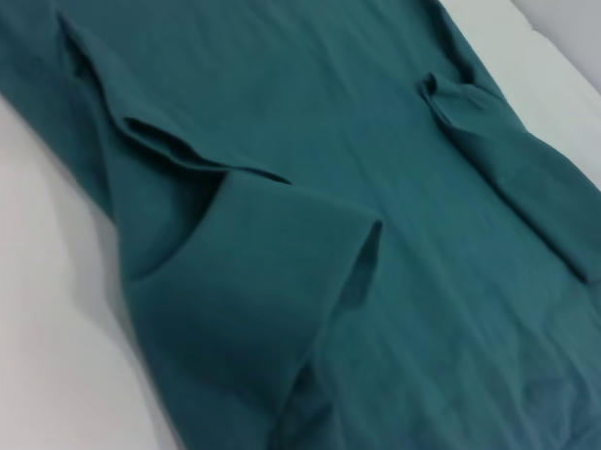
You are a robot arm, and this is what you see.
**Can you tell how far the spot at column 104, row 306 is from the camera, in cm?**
20.8

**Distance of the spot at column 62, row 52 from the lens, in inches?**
9.9

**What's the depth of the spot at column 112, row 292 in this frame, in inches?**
8.4

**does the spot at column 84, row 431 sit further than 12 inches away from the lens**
No

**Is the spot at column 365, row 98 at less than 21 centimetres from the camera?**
No

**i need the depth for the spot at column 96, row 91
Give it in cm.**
24.6

